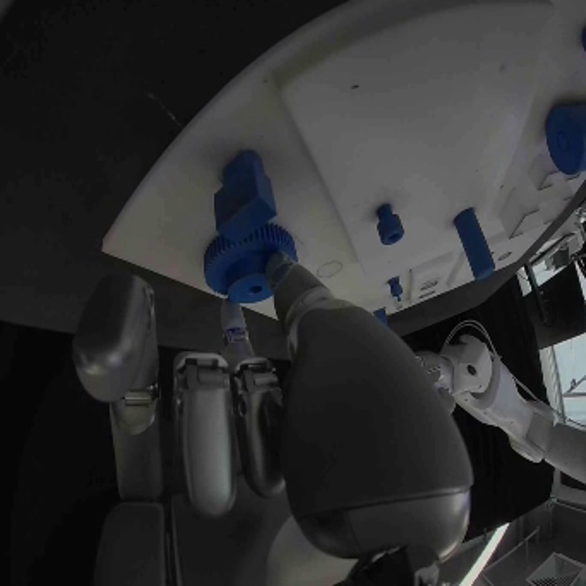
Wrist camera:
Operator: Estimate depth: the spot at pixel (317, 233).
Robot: 5.9 inches.
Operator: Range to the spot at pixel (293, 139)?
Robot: 3.5 inches.
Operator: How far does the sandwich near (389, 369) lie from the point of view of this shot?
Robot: Not found.
